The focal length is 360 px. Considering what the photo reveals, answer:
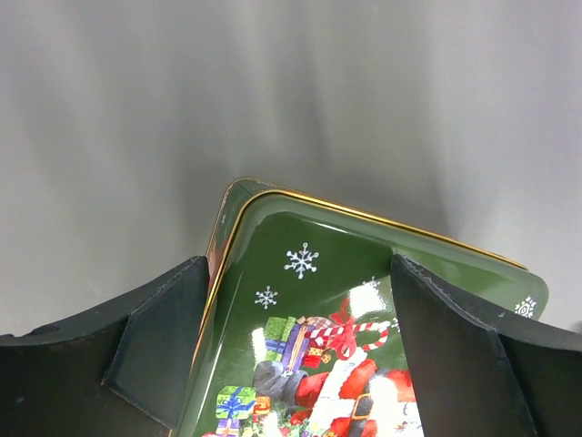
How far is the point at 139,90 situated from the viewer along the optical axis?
0.154 meters

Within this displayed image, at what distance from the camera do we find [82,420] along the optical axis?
0.068 m

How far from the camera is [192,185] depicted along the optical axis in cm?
17.3

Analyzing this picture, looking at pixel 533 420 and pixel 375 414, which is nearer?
pixel 533 420

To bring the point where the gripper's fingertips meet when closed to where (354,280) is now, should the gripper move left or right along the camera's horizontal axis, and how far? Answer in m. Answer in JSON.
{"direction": "right", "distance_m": 0.023}

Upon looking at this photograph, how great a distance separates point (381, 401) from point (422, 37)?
0.618 feet

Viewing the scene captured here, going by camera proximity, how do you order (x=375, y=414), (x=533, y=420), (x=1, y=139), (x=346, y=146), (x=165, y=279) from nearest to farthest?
(x=533, y=420), (x=165, y=279), (x=1, y=139), (x=375, y=414), (x=346, y=146)

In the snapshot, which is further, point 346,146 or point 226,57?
point 346,146

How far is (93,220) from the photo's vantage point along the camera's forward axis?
6.39 inches

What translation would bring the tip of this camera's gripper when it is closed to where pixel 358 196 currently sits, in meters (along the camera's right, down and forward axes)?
(0.035, -0.032, 0.055)

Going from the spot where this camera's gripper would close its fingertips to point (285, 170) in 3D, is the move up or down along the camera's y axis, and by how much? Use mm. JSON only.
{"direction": "up", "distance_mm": 44}

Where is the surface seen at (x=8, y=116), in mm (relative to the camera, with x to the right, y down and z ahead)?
(-116, -41, 142)

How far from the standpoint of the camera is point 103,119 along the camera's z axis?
0.153 metres

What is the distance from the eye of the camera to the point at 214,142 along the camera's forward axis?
0.170 m

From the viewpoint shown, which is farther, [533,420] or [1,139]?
[1,139]

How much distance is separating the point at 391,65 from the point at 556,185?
0.165 m

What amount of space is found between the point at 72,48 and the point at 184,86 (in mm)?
45

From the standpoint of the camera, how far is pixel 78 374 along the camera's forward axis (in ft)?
0.208

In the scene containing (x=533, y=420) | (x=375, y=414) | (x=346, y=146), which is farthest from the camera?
(x=346, y=146)

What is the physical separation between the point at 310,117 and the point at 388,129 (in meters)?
0.048

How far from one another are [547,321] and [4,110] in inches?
15.33

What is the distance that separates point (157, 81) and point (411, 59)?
5.20 inches

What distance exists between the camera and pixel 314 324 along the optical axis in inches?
5.72

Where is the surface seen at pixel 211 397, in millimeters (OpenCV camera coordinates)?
(-34, 72, 142)

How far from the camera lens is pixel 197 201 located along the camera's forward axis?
175 mm

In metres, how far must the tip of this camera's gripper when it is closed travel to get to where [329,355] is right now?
0.042

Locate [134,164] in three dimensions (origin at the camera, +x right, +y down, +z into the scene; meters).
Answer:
(-0.074, -0.025, 0.161)
